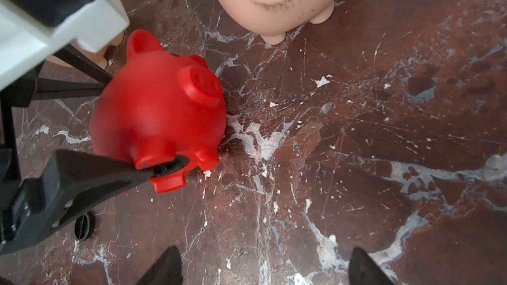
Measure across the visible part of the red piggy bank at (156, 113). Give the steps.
Real size ~ 9.8 cm
Edges: (105, 88), (219, 144)
Size in pixels = sqrt((219 - 105)**2 + (144 - 88)**2) = 127 px
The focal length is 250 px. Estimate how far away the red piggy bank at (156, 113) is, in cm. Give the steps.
Distance from the camera = focal length * real size / size in pixels = 250 * 9.8 / 127 = 19.3 cm
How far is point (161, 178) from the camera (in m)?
0.206
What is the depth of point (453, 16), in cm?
18.7
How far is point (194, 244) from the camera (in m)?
0.248
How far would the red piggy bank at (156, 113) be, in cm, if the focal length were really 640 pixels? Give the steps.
Distance from the camera = focal length * real size / size in pixels = 640 * 9.8 / 127 = 49.4 cm
